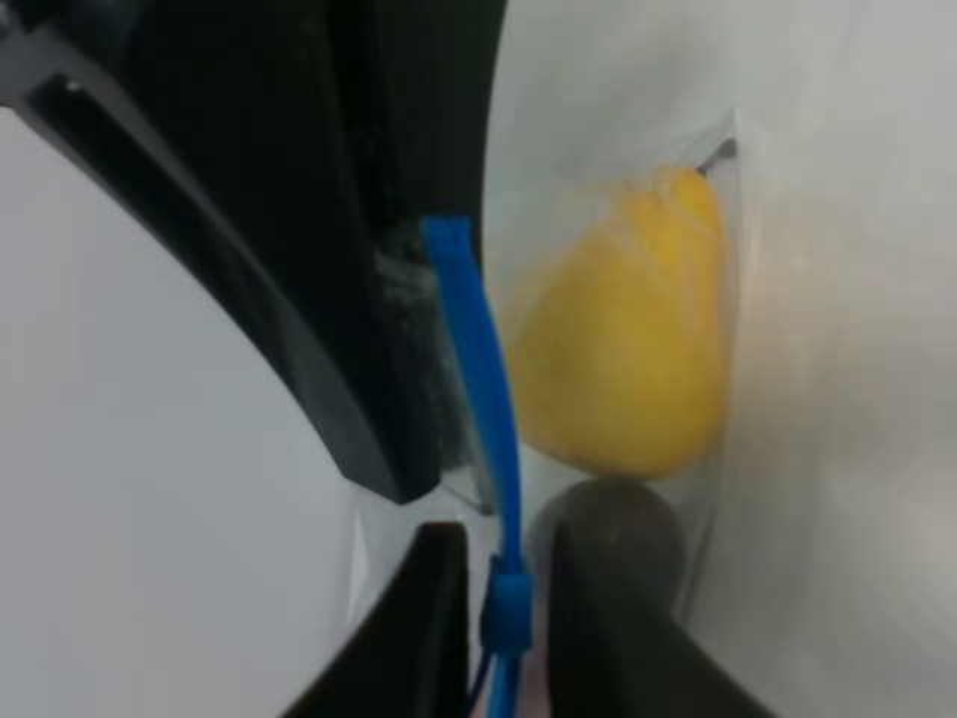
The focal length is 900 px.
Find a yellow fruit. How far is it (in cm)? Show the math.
Pixel: (627, 361)
Edges: (614, 203), (617, 472)
Size in the image = √((617 - 614)² + (472 - 203)²) = 269 px
Real size ≈ 6.7 cm
Depth = focal length × real size / size in the image = 900 × 6.7 / 269 = 22.4 cm
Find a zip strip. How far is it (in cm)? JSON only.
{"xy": [482, 376], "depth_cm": 11.2}
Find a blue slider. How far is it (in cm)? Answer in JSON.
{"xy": [506, 609], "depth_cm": 11.9}
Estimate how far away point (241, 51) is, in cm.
8.8
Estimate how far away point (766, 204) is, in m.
0.253
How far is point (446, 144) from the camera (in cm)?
10.8
